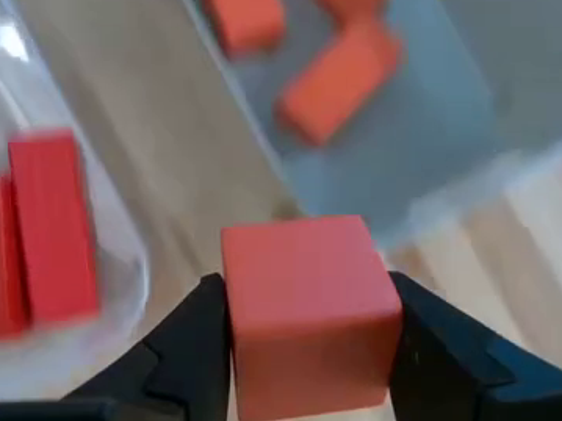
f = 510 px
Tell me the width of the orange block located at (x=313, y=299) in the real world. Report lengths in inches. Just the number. 1.1
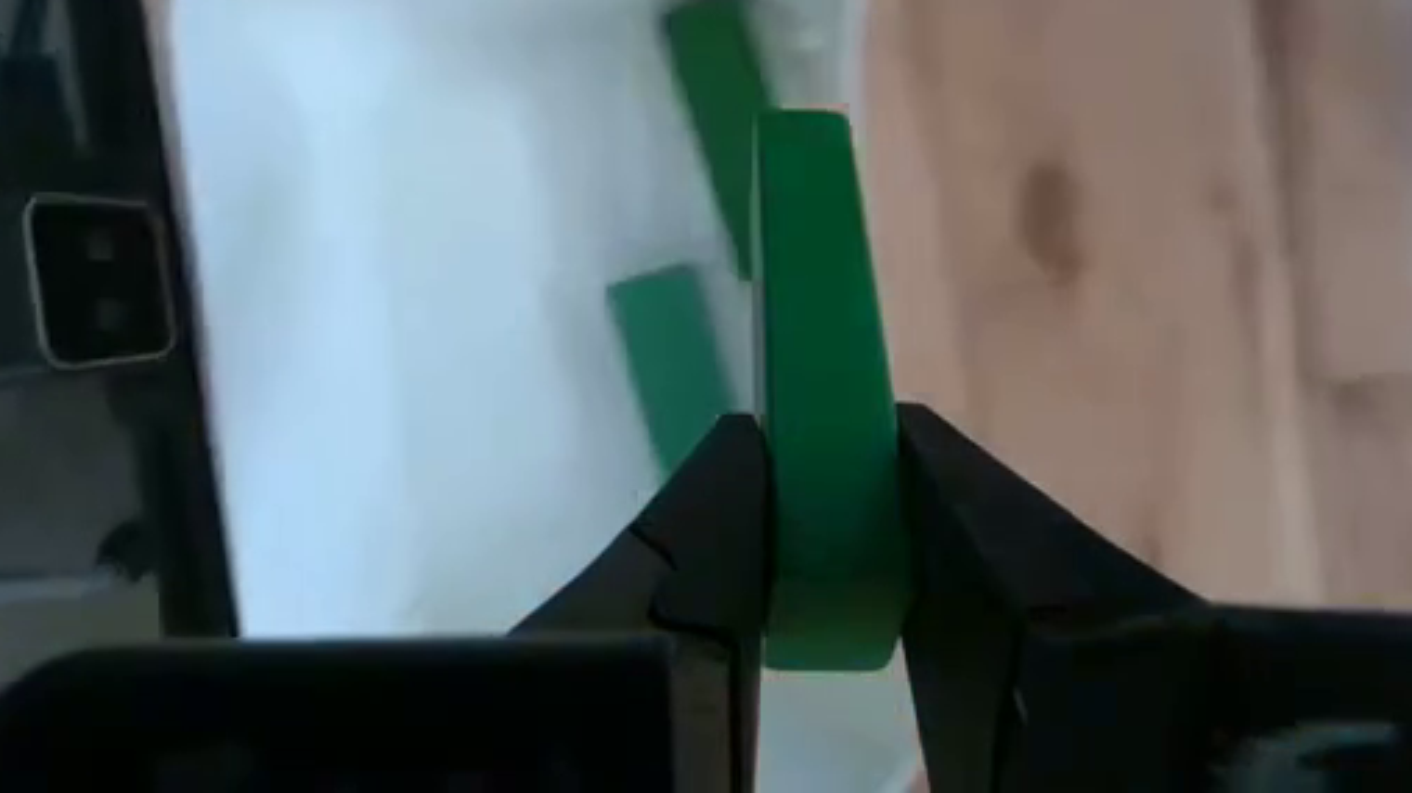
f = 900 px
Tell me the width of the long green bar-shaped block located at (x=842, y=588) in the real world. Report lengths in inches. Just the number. 0.6
